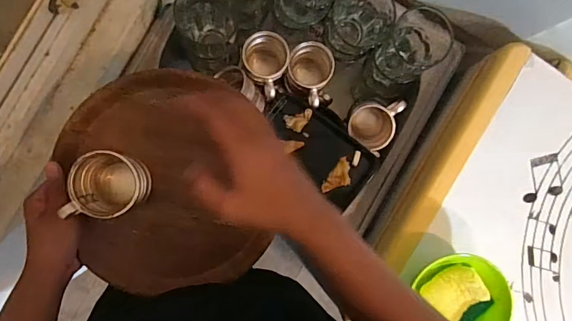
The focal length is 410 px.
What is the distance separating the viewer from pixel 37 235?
478 millimetres

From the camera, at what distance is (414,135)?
72.5 cm

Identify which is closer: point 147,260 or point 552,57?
point 147,260

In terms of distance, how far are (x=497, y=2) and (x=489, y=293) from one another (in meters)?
0.441

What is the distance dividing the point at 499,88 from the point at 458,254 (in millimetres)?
267

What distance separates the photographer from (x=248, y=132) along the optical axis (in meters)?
0.388

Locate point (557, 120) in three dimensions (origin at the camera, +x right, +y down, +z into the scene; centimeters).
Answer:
(43.0, -6.2, 66.6)

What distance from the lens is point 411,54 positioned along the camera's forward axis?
71.4 cm

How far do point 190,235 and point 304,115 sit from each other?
0.932 feet

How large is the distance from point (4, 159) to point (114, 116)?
0.207m

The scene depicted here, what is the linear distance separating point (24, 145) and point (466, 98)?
0.699 m

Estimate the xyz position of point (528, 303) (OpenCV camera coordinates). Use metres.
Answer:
(0.384, 0.227, 0.640)

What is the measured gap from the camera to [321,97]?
787 millimetres

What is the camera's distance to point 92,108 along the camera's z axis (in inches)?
20.38

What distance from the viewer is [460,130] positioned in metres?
0.660

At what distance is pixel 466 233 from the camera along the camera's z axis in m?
0.630

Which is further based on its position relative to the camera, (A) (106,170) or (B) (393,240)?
(B) (393,240)

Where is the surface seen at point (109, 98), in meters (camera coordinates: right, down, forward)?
(-0.226, -0.078, 0.522)

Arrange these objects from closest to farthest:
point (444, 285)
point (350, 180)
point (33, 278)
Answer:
point (33, 278)
point (444, 285)
point (350, 180)

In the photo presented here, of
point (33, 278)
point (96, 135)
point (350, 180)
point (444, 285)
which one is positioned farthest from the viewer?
point (350, 180)

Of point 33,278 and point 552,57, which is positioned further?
point 552,57

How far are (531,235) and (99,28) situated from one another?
0.740 meters

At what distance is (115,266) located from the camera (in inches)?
20.26
